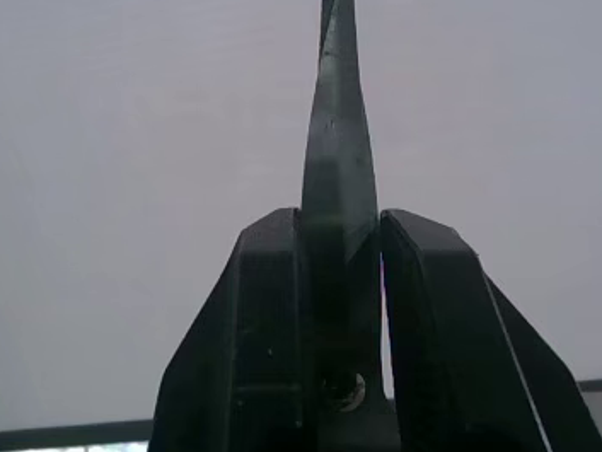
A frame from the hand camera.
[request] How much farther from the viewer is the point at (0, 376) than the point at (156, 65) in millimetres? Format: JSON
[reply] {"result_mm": 166}
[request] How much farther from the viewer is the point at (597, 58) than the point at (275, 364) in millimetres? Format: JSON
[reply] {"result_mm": 456}
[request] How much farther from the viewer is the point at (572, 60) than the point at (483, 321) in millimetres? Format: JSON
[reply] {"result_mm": 455}
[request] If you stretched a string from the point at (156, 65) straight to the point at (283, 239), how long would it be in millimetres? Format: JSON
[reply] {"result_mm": 522}
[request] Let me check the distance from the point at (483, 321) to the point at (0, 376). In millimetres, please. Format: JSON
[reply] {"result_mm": 771}
